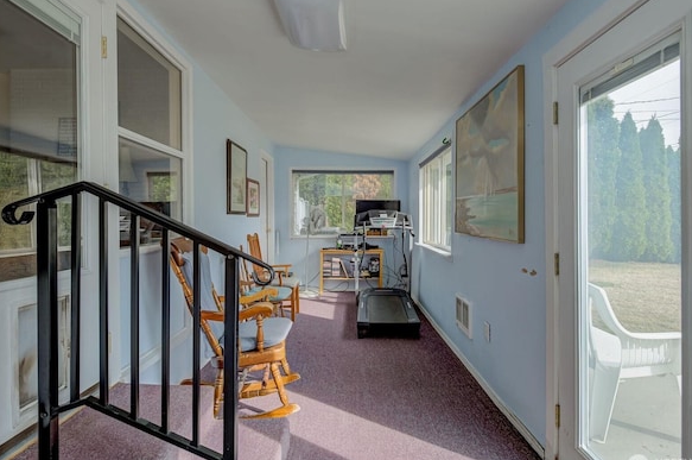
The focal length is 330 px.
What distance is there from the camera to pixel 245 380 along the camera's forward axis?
2.33m

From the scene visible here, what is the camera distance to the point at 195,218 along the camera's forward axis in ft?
7.89

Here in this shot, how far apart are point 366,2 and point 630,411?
2.01m

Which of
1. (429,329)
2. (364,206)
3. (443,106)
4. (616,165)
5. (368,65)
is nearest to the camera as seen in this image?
(616,165)

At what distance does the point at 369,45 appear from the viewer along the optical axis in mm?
1874

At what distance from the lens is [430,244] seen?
14.0 ft

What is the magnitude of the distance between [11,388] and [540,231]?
2.20m

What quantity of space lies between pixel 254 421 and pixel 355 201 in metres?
3.94

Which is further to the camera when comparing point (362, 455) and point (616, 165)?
point (362, 455)

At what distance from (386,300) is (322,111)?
2.34m

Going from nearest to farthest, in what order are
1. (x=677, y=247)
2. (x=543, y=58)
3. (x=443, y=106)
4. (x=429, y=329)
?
(x=677, y=247) < (x=543, y=58) < (x=443, y=106) < (x=429, y=329)

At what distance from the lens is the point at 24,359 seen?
1.17m

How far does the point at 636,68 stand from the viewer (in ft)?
3.64

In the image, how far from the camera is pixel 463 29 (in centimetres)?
165

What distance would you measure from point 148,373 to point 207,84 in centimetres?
204

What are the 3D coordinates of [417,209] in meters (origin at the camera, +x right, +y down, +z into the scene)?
(1.02, -0.29, 4.63)

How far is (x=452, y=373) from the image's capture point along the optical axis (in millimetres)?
2491

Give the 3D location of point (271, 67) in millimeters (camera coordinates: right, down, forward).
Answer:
(-515, -1128, 2290)

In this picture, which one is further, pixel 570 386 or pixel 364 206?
pixel 364 206

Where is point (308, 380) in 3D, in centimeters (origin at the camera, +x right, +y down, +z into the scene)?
(-27, 110, 240)

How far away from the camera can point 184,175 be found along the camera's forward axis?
2.27m

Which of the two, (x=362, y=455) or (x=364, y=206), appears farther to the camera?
(x=364, y=206)

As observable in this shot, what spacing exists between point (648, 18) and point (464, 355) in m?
2.36
